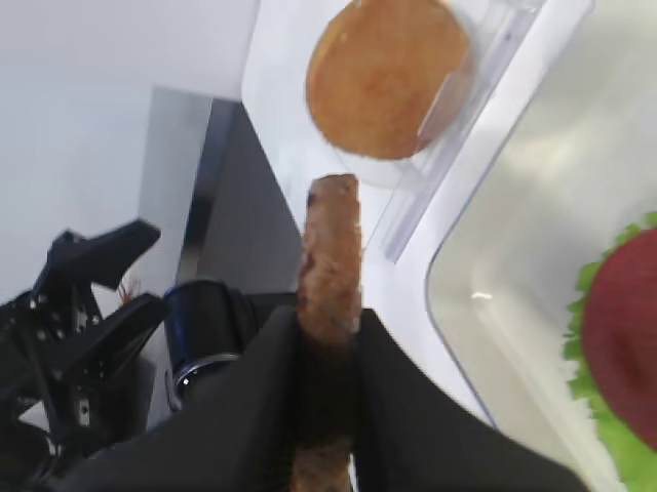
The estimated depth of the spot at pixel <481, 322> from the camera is 0.285 m.
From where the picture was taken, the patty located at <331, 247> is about 0.106 m away.
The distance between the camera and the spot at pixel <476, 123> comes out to 0.302 m.
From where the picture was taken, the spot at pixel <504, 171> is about 0.252 m away.
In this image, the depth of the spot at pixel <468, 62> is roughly 0.282 m.
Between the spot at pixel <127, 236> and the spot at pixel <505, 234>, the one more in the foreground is the spot at pixel <505, 234>.
